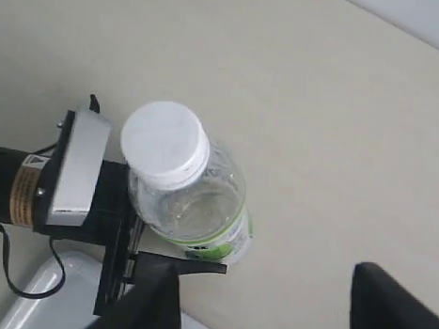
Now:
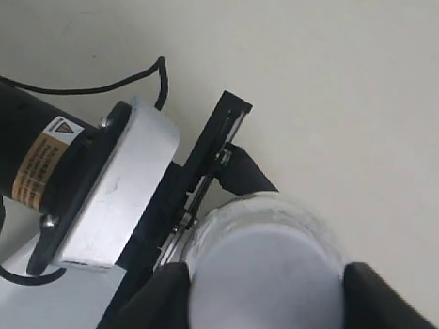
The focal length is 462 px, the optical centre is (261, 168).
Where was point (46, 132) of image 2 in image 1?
[24, 164]
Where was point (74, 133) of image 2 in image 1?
[44, 161]
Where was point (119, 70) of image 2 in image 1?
hidden
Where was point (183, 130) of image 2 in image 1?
hidden
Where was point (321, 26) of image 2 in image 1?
[217, 48]
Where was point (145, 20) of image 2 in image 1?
[82, 83]
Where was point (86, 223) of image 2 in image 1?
[63, 190]
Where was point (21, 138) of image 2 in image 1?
[8, 171]
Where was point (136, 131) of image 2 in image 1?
[80, 124]
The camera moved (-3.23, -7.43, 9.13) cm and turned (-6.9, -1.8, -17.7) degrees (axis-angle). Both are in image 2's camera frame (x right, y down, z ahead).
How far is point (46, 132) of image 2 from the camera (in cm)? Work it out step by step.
In image 1: (24, 164)
Lens distortion: small
Corrected for the turn = (24, 164) rotated by (6.9, 1.8, 17.7) degrees = (59, 39)
Shift in y = 39 − 132 = -93 px
Pixels from centre = 39 − 168 = -129 px
Depth = (focal length × move down − pixels from centre × move ahead) ÷ shift = (462 × (-7.43) − (-129) × 9.13) ÷ (-93) = (-3432.66 − (-1177.77)) ÷ (-93) = -2254.89 ÷ (-93) = 24.2 cm
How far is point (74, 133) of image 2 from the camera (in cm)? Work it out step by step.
In image 1: (44, 161)
Lens distortion: small
Corrected for the turn = (44, 161) rotated by (6.9, 1.8, 17.7) degrees = (79, 42)
Shift in y = 42 − 133 = -91 px
Pixels from centre = 42 − 168 = -126 px
Depth = (focal length × move down − pixels from centre × move ahead) ÷ shift = (462 × (-7.43) − (-126) × 9.13) ÷ (-91) = (-3432.66 − (-1150.38)) ÷ (-91) = -2282.28 ÷ (-91) = 25.1 cm
